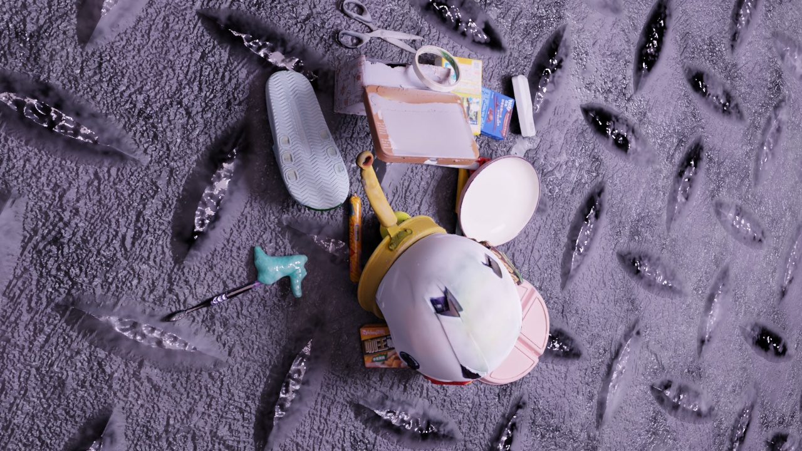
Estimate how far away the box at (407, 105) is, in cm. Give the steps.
Edge pixels: (334, 110), (465, 110)
Physical size: about 21.5 cm
Size in the image = 465 - 334 = 131 px
Focal length: about 570 px
Depth = focal length * physical size / size in the image = 570 * 21.5 / 131 = 93.5 cm
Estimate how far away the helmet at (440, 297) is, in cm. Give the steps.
Edge pixels: (448, 234), (448, 381)
Physical size: about 23.4 cm
Size in the image = 381 - 234 = 147 px
Depth = focal length * physical size / size in the image = 570 * 23.4 / 147 = 90.7 cm
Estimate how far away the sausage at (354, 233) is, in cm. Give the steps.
Edge pixels: (355, 195), (354, 283)
Physical size: about 15.8 cm
Size in the image = sqrt((355 - 354)^2 + (283 - 195)^2) = 88 px
Depth = focal length * physical size / size in the image = 570 * 15.8 / 88 = 102.3 cm
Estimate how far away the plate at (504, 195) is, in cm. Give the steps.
Edge pixels: (498, 157), (498, 245)
Physical size: about 17.2 cm
Size in the image = 245 - 157 = 88 px
Depth = focal length * physical size / size in the image = 570 * 17.2 / 88 = 111.4 cm
